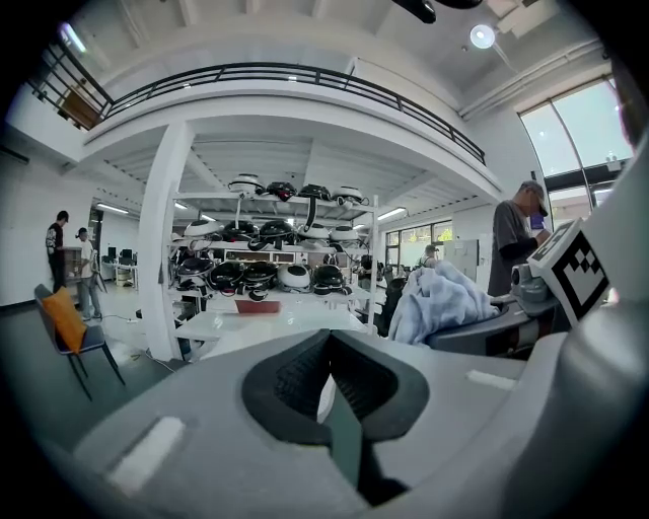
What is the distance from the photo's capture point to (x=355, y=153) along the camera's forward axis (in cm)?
194.8

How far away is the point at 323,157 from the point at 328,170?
36.6cm

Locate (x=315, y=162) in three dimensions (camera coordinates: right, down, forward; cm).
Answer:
(-16.3, -139.0, 202.3)

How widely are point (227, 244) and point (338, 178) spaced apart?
2.378 metres

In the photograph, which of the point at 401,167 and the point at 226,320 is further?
the point at 401,167

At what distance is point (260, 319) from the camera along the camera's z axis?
61.27 inches

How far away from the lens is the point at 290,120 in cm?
112.0

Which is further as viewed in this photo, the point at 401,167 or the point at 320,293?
the point at 401,167

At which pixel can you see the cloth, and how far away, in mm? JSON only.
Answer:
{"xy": [436, 304], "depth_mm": 125}

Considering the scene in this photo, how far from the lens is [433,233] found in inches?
165.02

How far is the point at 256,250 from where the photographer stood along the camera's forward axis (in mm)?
1105

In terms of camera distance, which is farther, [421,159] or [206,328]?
[421,159]

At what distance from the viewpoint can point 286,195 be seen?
1157 mm

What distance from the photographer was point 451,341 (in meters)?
0.104

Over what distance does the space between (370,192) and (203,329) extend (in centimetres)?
371.5

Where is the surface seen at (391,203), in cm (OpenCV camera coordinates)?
(159.0, -133.8, 347.5)

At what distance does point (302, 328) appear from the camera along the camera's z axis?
4.586 feet

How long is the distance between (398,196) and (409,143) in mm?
1704
